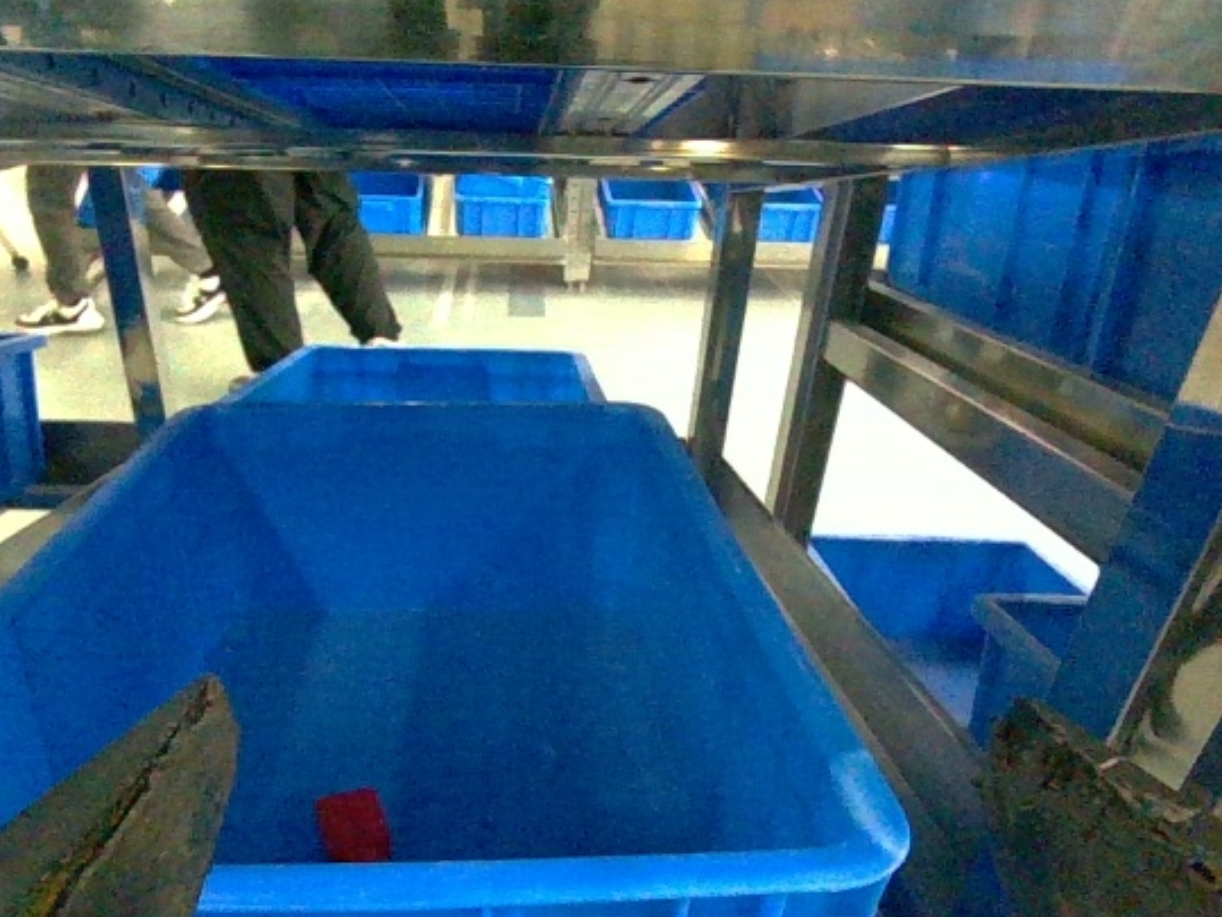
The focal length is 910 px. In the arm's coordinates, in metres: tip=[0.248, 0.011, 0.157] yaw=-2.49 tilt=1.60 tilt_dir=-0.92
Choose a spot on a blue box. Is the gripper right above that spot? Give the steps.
Blue box: at (526, 881)
Where the gripper would land: below the picture
Gap right in the picture ≈ -0.004 m
Gap up in the picture ≈ 0.085 m
Picture right, in the arm's axes = (cos(yaw), sin(yaw)) = (cos(-2.49), sin(-2.49)) = (-0.795, -0.606)
Picture up, in the arm's axes = (-sin(yaw), cos(yaw)) = (0.606, -0.795)
Move = gap right * picture right + gap up * picture up = -0.004 * (-0.795, -0.606) + 0.085 * (0.606, -0.795) = (0.055, -0.065) m
Goal = tip + move = (0.248, 0.011) + (0.055, -0.065) = (0.303, -0.054) m
Distance to move = sqrt(0.055^2 + (-0.065)^2) = 0.085 m
Lined up (within 0.02 m)? 0.085 >= 0.02, so no
